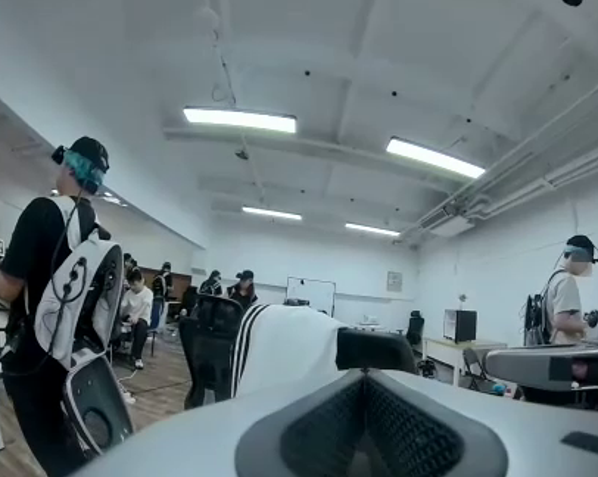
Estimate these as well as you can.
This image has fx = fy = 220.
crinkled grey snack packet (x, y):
can't see any crinkled grey snack packet
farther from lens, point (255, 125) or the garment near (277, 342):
point (255, 125)
